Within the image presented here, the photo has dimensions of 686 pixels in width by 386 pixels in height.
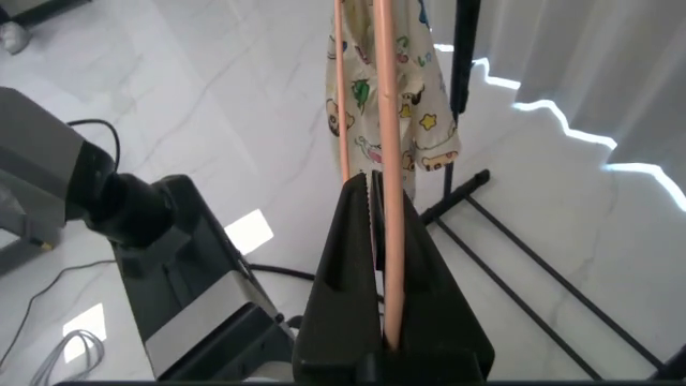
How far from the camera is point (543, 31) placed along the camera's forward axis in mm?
1185

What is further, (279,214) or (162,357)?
(279,214)

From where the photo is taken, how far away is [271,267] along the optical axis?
1.229 m

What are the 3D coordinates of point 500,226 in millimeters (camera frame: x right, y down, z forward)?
(545, 114, 1160)

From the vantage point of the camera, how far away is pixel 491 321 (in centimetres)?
102.4

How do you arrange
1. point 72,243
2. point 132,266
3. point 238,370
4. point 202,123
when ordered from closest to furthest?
point 238,370, point 132,266, point 72,243, point 202,123

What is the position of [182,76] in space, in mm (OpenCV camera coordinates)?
(-892, -667, 1981)

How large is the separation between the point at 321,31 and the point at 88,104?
56.29 inches

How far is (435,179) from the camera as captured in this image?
1.319 meters

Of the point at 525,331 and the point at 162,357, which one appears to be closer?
the point at 162,357

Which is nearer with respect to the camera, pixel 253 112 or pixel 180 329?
pixel 180 329

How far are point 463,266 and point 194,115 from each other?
1.461 meters

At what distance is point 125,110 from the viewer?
1916 mm

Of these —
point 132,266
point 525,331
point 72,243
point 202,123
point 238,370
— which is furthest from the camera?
point 202,123

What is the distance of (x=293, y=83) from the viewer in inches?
69.95

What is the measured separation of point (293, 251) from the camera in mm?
1255

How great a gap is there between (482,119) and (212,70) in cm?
146.5

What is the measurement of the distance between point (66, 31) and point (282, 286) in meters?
2.817

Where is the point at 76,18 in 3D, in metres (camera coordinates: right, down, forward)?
(-2.062, -1.374, 2.707)

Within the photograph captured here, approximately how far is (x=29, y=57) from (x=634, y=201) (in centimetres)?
364.9

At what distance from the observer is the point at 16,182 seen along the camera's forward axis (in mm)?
332

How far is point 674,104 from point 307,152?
1222mm

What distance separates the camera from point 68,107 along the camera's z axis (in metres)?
2.047
